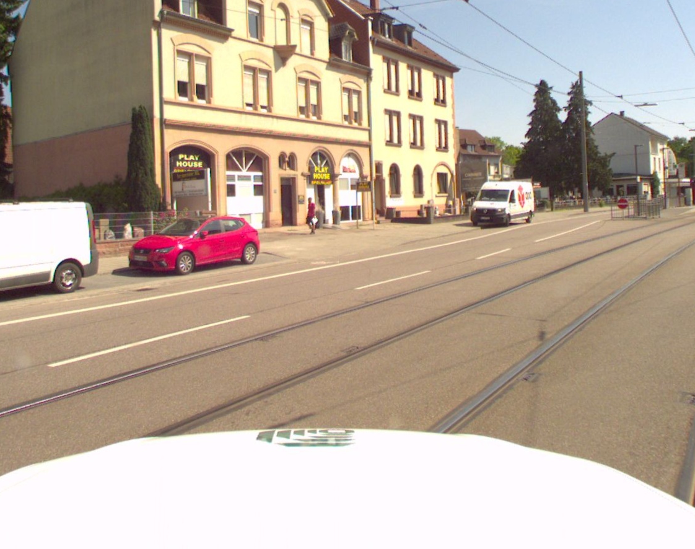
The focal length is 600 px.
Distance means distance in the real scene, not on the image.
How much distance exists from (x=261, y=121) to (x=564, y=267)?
1833 cm

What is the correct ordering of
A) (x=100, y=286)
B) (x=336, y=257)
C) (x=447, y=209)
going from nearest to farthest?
1. (x=100, y=286)
2. (x=336, y=257)
3. (x=447, y=209)

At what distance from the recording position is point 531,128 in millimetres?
80242

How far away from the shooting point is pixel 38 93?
28.0 m

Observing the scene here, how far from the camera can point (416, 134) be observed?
40.9 meters

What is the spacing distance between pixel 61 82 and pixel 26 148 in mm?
4496

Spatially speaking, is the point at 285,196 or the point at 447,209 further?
the point at 447,209

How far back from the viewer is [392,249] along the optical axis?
884 inches

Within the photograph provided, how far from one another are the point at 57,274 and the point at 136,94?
14026 millimetres

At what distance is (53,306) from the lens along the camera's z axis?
11284mm

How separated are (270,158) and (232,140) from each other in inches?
105

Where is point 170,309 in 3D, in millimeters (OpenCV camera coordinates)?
(-2989, 568, 9961)

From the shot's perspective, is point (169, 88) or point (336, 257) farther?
point (169, 88)

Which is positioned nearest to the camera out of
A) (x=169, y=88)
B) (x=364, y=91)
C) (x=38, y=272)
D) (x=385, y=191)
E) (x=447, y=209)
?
(x=38, y=272)

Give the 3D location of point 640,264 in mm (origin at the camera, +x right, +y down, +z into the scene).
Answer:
(6379, -279, 13918)

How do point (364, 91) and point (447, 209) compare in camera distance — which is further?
point (447, 209)

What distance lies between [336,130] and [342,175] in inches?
103

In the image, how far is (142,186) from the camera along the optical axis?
2232 centimetres

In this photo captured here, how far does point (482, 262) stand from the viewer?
15.5 meters

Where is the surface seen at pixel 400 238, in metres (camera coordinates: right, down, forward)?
(2.22, -1.64, 26.63)

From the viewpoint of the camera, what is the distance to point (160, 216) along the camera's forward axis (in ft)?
74.9

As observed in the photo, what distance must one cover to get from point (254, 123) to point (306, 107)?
4.44 meters

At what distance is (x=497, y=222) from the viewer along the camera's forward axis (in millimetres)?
33754
